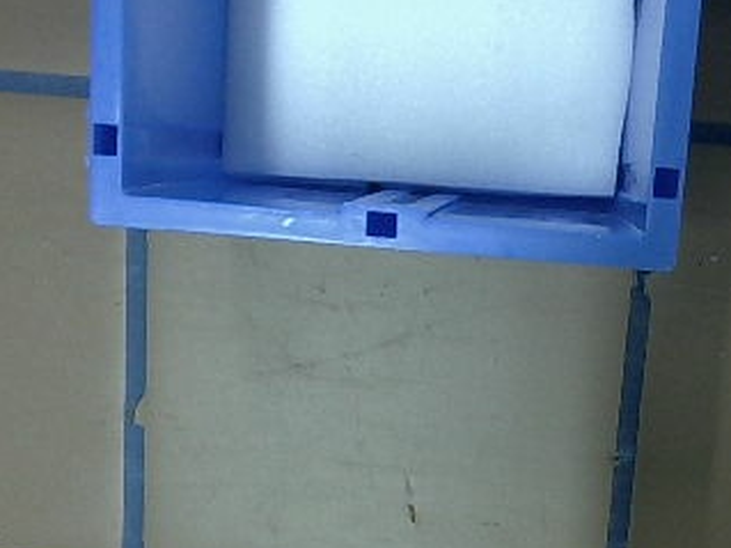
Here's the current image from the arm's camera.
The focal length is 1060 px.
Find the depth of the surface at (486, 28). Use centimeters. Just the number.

46.8

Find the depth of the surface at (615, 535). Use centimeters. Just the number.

50.5

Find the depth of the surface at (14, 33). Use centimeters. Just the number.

52.4

